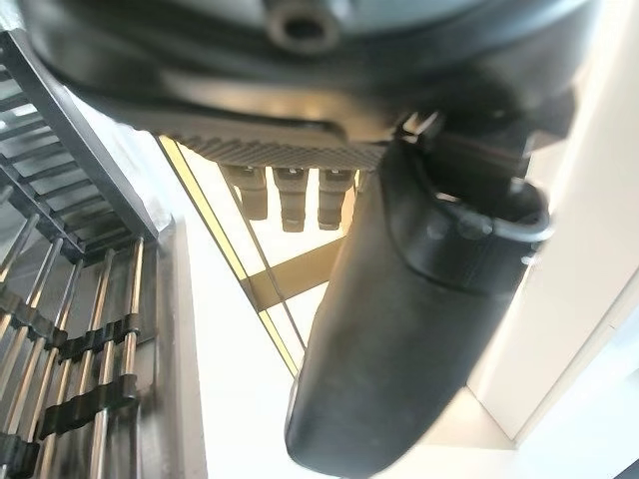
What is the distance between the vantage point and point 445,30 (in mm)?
45

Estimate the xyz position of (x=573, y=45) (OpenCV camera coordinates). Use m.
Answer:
(0.037, -0.032, 0.045)

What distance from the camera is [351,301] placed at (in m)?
0.064

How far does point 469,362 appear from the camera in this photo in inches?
2.49

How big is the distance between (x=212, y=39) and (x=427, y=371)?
7.1 cm

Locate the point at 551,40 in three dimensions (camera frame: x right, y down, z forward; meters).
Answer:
(0.032, -0.031, 0.043)

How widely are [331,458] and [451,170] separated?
0.270 feet

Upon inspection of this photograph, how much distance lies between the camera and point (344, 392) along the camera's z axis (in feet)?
0.242

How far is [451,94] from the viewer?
51 millimetres

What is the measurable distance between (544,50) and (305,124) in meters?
0.040

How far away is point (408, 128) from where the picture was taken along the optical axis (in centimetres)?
5.7

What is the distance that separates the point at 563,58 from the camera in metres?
0.046

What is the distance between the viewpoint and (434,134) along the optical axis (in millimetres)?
55

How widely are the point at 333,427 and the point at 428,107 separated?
78mm

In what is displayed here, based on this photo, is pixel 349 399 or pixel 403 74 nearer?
pixel 403 74

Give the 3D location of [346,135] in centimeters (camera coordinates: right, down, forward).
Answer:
(0.3, -2.5, 6.3)

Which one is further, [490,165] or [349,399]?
[349,399]

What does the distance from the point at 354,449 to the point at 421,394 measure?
0.029 m

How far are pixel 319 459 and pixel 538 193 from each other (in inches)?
3.46

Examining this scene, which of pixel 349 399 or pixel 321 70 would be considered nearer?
pixel 321 70

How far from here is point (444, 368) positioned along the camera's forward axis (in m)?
0.063
